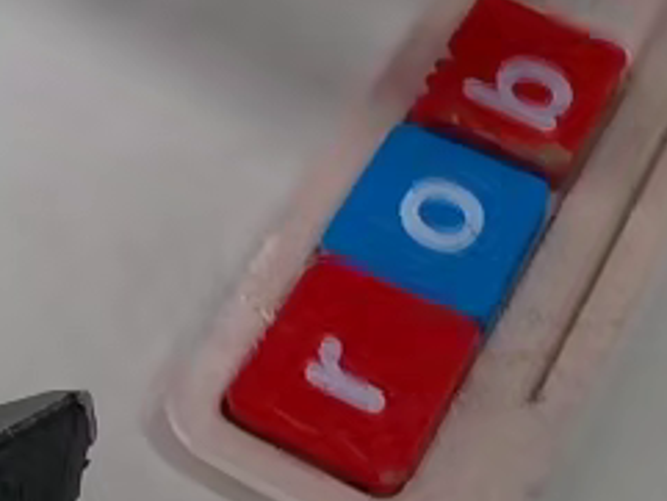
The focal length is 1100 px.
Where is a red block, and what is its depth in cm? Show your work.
Pixel: (358, 363)
Edge pixels: (307, 461), (394, 288)
Span in the image = sqrt((394 - 307)^2 + (461 - 288)^2) = 194 px
Physical span ≈ 3.0 cm
Depth = focal length * physical span / span in the image = 1100 * 3.0 / 194 = 17.0 cm
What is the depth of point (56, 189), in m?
0.192
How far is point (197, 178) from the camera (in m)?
0.194
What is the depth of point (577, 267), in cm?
18.2
